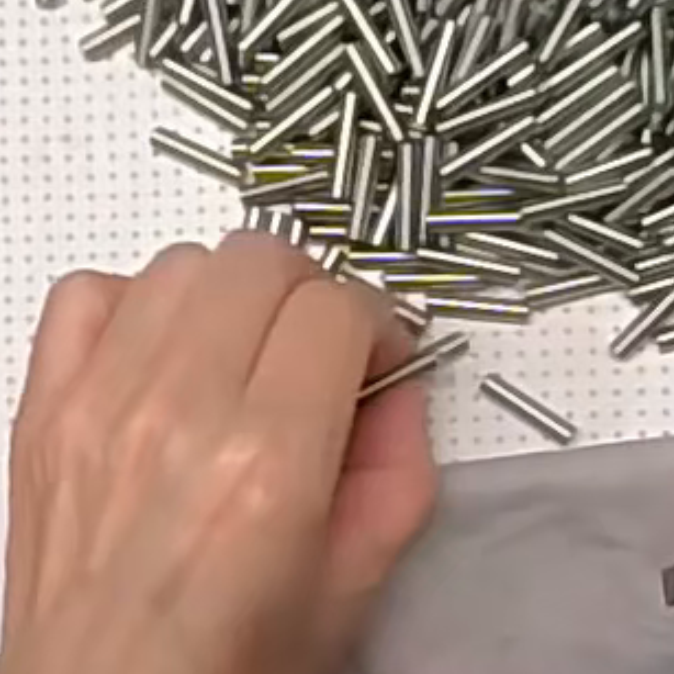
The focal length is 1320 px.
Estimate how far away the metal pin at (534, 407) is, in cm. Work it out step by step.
Endpoints: (481, 377), (574, 442)
True size ≈ 2.5 cm
Size in pixels = √((574 - 481)² + (442 - 377)²) = 113 px
Depth = focal length · true size / size in pixels = 1320 · 2.5 / 113 = 29.2 cm
